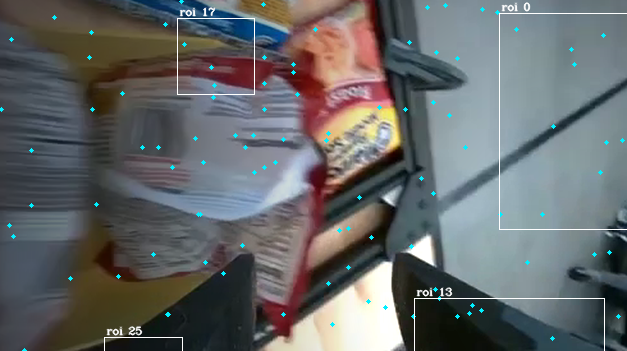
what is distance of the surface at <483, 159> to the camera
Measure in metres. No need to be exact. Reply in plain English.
The z-distance from the camera to the surface at <483, 159> is 2.0m.
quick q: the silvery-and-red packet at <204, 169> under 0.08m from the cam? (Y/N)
N
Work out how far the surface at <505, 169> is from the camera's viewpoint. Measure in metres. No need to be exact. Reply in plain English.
Measured from the camera, the surface at <505, 169> is 2.1m away.
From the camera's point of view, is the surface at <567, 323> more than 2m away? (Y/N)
Y
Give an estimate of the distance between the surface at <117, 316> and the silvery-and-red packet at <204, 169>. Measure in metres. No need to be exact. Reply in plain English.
The distance from the surface at <117, 316> to the silvery-and-red packet at <204, 169> is 0.1m.
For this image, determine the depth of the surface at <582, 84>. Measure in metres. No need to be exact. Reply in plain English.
Seen from the camera, the surface at <582, 84> lies at a depth of 2.5m.
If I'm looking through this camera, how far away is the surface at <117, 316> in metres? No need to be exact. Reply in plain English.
Seen from the camera, the surface at <117, 316> lies at a depth of 0.2m.
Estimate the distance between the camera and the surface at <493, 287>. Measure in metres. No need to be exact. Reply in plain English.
Seen from the camera, the surface at <493, 287> lies at a depth of 2.3m.
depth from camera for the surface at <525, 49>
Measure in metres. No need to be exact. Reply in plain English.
The surface at <525, 49> lies at roughly 2.1m from the camera.
